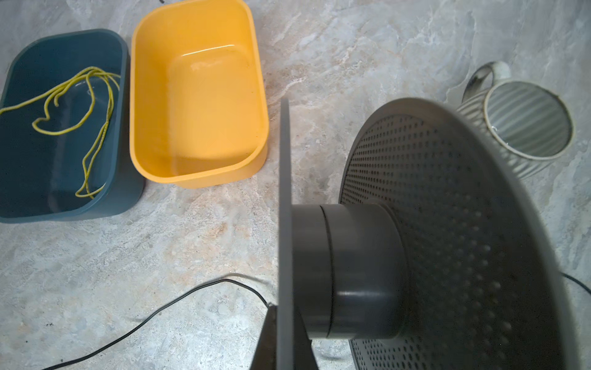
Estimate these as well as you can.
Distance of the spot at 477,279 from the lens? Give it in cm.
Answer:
I'd say 6.3 centimeters.
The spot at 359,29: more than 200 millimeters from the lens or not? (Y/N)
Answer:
Y
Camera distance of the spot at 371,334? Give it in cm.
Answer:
Estimated at 10.0 centimeters.
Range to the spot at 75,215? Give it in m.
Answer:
That's 0.227 meters.
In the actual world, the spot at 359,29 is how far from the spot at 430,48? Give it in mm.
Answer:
approx 113 millimeters
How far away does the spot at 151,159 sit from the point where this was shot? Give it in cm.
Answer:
I'd estimate 26.7 centimeters.
